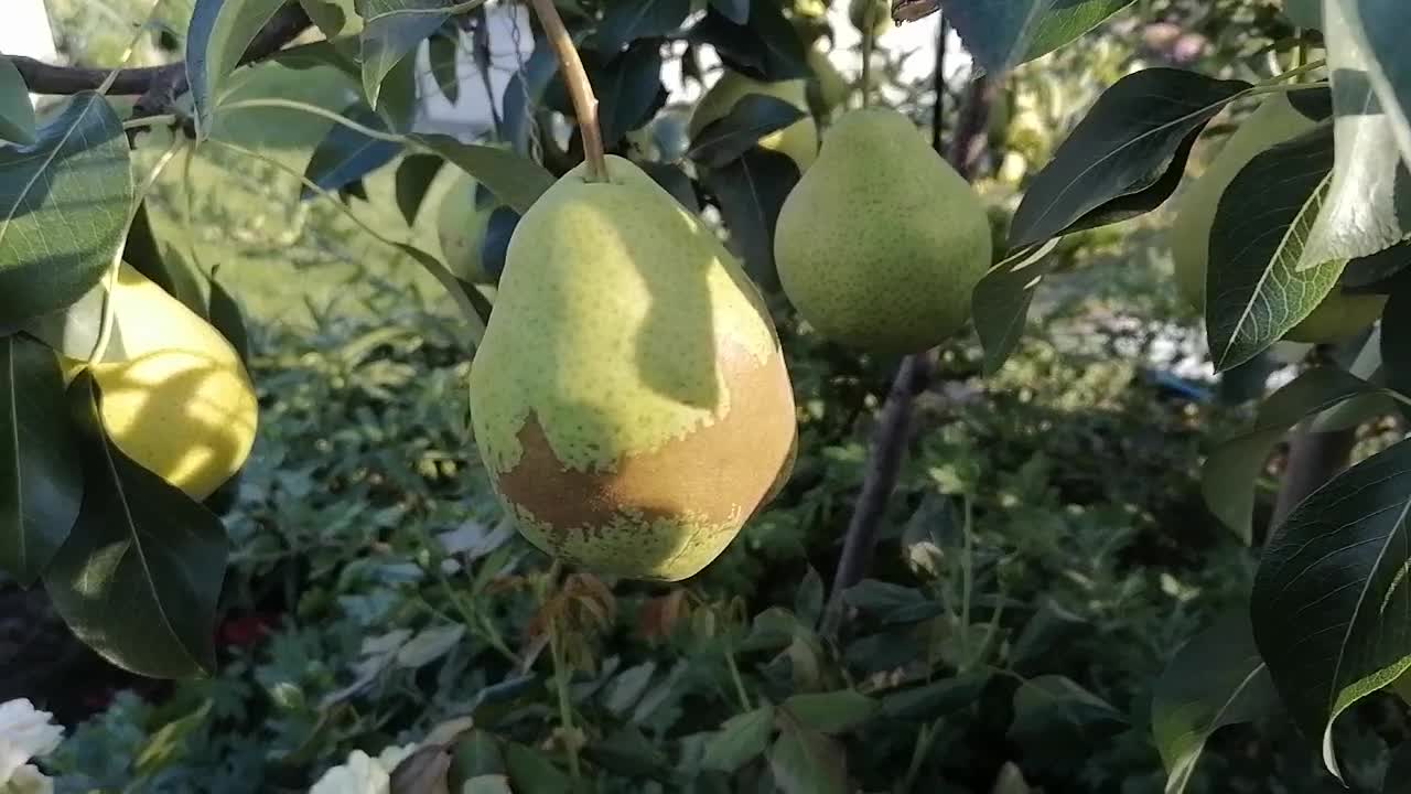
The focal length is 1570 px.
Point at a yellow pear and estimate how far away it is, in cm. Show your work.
Pixel: (626, 381)
Opposite edges: (584, 164), (660, 579)
Apparent size = √((660 - 584)² + (579 - 164)²) = 422 px
True size ≈ 9.4 cm
Distance from the camera = focal length × true size / apparent size = 1570 × 9.4 / 422 = 35.0 cm
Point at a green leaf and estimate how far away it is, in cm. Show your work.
Pixel: (137, 559)
Opposite edges: (81, 373), (174, 676)
Apparent size = √((174 - 81)² + (676 - 373)²) = 317 px
True size ≈ 8.7 cm
Distance from the camera = focal length × true size / apparent size = 1570 × 8.7 / 317 = 43.1 cm
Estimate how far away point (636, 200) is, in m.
0.362
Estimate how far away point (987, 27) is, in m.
0.294
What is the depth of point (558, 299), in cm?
35.0
